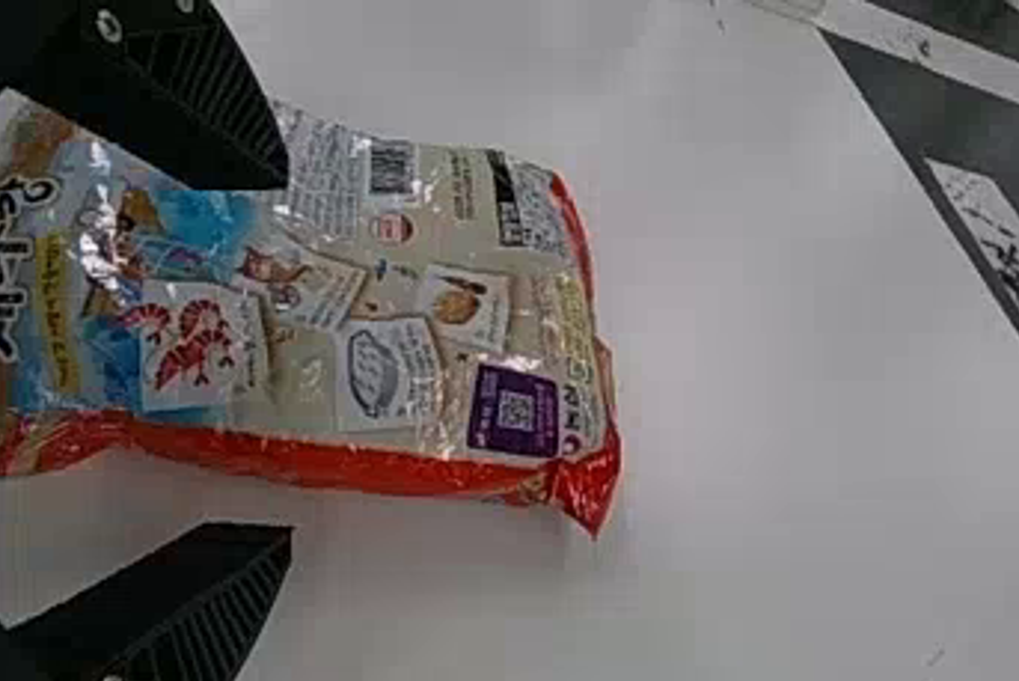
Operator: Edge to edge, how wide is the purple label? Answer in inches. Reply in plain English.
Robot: It's about 1.1 in across.
